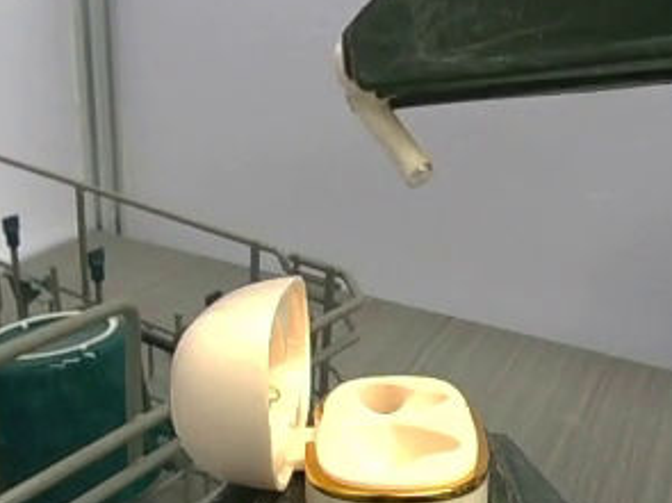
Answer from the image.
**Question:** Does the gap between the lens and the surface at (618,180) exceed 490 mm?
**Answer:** yep

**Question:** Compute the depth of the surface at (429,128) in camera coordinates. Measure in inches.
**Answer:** around 32.3 in

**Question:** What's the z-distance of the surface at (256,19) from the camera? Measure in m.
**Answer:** around 0.875 m

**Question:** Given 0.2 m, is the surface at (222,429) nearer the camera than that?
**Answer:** yep

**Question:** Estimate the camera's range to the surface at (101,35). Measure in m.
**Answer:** around 0.950 m

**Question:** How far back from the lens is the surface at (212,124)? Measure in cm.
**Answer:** around 93.0 cm

